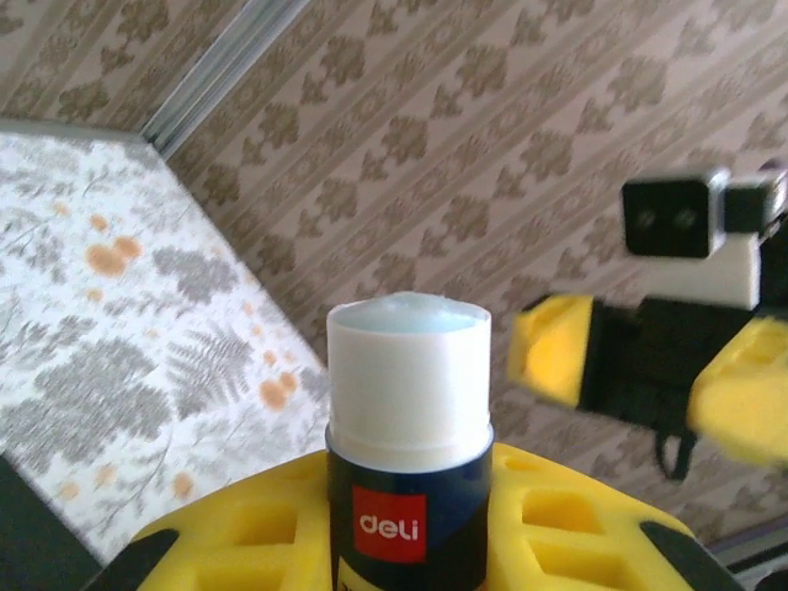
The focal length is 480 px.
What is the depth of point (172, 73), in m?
0.674
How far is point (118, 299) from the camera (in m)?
0.490
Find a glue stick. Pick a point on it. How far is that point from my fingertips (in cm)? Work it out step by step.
Where the fingertips would meet: at (407, 471), depth ~ 9.4 cm
Glue stick: at (409, 434), depth ~ 6.1 cm
Forward = object depth - fingertip depth = 6.1 - 9.4 = -3.3 cm
Right of the fingertips ~ 0.0 cm
Down from the fingertips ~ -1.7 cm
Straight-line distance = sqrt(forward**2 + right**2 + down**2) = sqrt((-3.3)**2 + 0.0**2 + (-1.7)**2) = 3.7 cm
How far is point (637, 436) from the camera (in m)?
0.684
